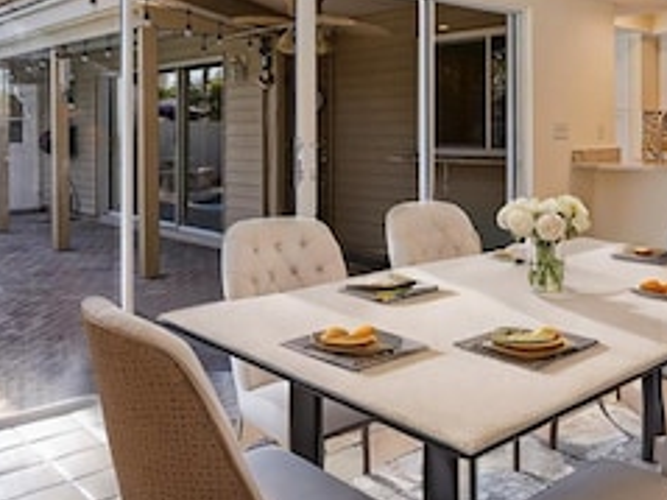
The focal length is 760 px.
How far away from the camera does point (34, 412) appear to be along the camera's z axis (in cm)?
369

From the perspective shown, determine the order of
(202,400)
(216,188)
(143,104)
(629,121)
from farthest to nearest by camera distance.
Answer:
(629,121) > (216,188) > (143,104) > (202,400)

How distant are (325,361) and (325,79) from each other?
10.1 feet

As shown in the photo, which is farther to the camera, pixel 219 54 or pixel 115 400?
pixel 219 54

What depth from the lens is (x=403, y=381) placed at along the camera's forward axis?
5.57 ft

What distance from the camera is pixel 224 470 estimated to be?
1406mm

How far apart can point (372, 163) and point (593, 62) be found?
80.2 inches

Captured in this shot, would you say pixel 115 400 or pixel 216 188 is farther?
pixel 216 188

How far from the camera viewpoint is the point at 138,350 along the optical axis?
1381mm

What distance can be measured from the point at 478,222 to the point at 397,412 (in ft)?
14.4

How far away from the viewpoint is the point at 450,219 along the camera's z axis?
337 cm

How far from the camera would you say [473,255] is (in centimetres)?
326

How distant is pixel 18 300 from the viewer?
542cm

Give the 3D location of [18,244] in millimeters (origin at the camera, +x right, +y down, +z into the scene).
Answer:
(-2056, -92, 5502)

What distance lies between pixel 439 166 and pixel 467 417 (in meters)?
4.04

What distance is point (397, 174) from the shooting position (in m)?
5.29

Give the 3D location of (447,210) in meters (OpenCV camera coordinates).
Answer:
(0.53, -0.19, 3.39)

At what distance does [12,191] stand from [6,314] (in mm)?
752

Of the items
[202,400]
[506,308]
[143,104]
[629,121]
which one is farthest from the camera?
[629,121]

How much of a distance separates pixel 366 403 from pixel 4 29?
140 inches

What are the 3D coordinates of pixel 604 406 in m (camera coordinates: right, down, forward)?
(1.23, 0.69, 3.44)

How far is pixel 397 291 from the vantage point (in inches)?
96.9

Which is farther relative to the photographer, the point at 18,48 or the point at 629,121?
the point at 629,121
